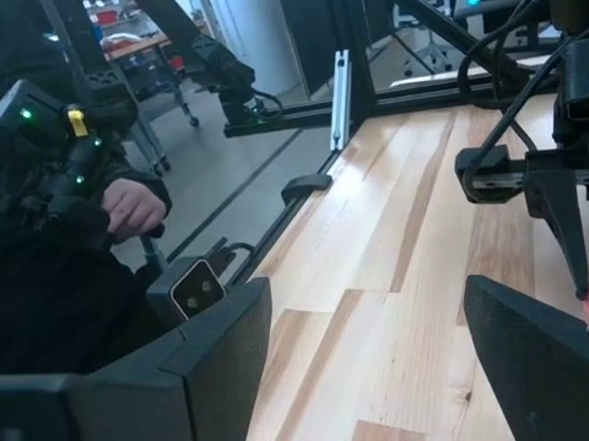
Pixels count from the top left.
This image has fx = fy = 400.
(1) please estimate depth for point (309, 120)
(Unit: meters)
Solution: 0.677
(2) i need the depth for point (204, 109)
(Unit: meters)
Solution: 4.606
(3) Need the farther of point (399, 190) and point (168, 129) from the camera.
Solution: point (168, 129)
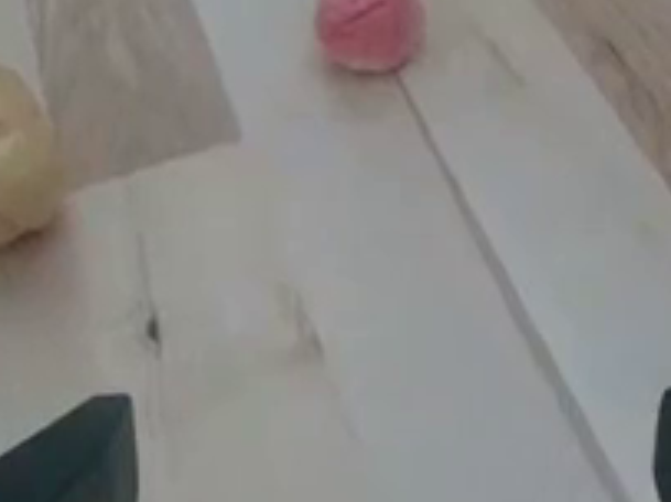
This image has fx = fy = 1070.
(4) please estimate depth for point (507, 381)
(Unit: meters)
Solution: 0.221
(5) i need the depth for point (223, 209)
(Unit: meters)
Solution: 0.257
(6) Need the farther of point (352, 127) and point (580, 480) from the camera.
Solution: point (352, 127)
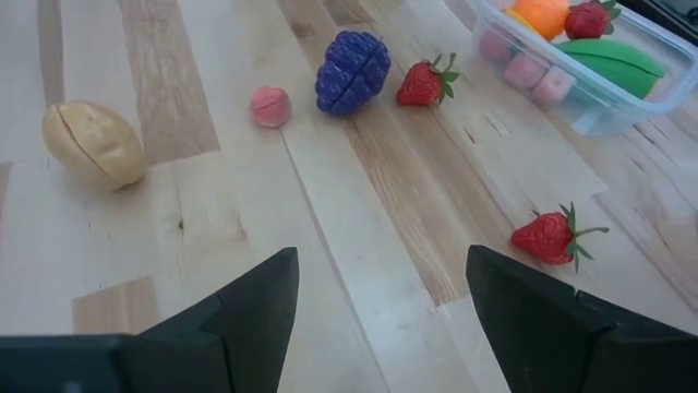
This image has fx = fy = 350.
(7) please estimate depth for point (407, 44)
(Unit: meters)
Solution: 0.332
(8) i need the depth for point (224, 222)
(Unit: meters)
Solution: 0.212
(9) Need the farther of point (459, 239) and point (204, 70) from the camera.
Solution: point (204, 70)
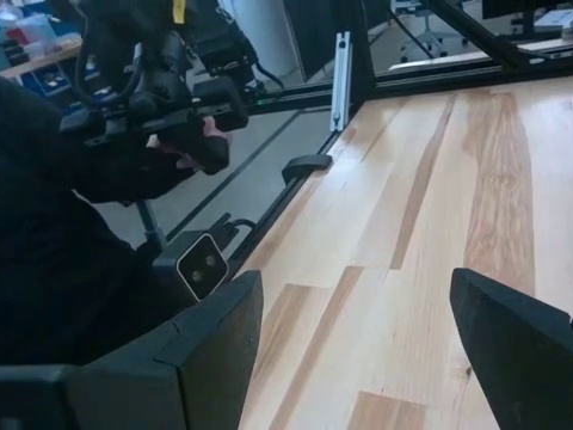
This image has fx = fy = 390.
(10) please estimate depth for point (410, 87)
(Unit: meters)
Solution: 0.580
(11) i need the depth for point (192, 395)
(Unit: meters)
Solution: 0.063
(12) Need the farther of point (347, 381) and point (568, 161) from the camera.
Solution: point (568, 161)
